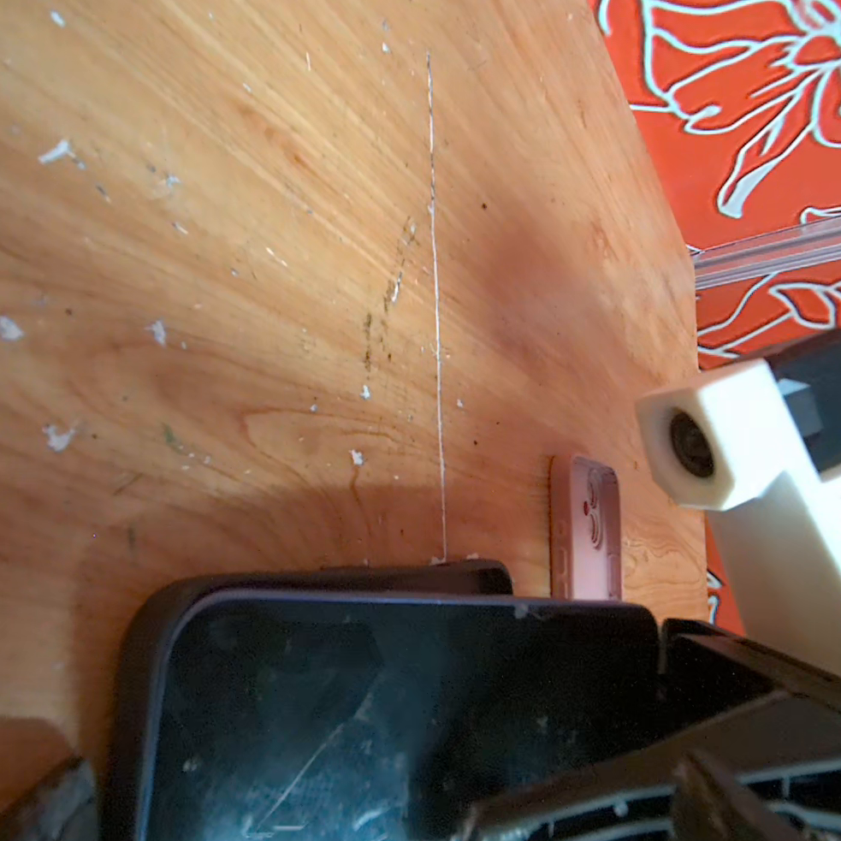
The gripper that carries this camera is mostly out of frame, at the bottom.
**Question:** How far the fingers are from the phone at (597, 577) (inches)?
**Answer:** Approximately 9.5 in.

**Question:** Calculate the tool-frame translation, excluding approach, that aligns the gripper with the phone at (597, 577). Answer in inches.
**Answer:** 4.7 in to the right, then 4.0 in down.

